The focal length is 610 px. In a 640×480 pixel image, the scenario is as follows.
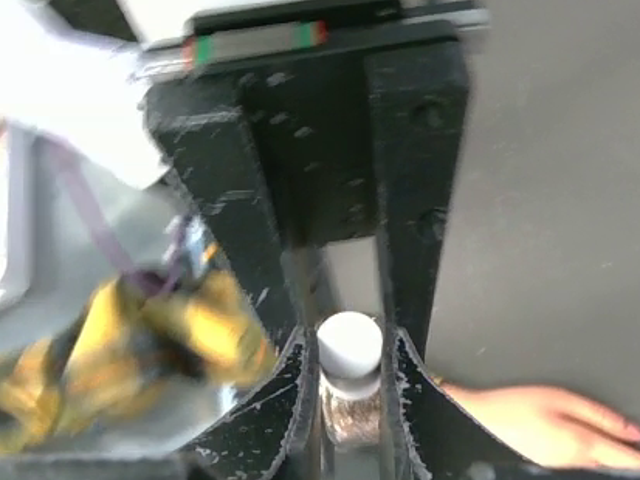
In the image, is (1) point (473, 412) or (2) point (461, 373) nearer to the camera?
(1) point (473, 412)

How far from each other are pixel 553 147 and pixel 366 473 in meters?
0.302

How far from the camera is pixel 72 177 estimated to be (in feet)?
2.424

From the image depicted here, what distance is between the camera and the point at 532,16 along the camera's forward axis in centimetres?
53.7

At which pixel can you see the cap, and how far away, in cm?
[347,344], 13.5 cm

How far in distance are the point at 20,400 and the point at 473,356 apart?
0.404m

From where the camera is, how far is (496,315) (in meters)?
0.462

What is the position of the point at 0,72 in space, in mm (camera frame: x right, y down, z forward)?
(-199, -105, 398)

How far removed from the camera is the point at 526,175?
19.26 inches

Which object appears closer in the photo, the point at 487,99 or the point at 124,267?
the point at 487,99

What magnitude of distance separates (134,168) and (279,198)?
319mm

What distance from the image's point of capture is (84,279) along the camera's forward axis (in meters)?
0.672

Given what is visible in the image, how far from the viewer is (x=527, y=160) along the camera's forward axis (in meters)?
0.493

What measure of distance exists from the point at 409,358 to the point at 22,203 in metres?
0.722

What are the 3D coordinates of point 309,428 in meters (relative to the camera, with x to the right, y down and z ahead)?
(-0.001, 0.027, 0.088)

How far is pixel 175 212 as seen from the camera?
0.649m

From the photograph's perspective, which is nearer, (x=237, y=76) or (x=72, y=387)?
(x=237, y=76)

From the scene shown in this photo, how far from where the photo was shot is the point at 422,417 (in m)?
0.089
